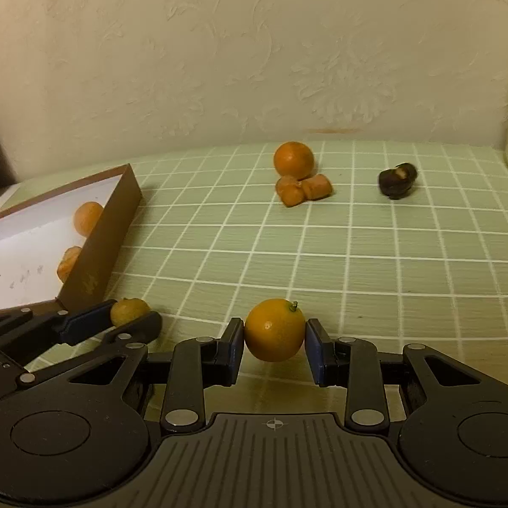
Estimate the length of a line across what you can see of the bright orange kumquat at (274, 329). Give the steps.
Physical size ≈ 2.8 cm
Edge pixels: (274, 298), (274, 362)
Size in the image = 362 − 298 = 64 px
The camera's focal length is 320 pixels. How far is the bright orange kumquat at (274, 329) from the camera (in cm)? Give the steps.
Depth = focal length × physical size / size in the image = 320 × 2.8 / 64 = 14.0 cm
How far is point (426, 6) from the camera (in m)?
0.256
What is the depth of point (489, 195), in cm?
26.3
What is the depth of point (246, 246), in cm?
26.1
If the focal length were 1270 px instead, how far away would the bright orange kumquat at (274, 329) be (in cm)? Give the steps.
Depth = focal length × physical size / size in the image = 1270 × 2.8 / 64 = 55.6 cm
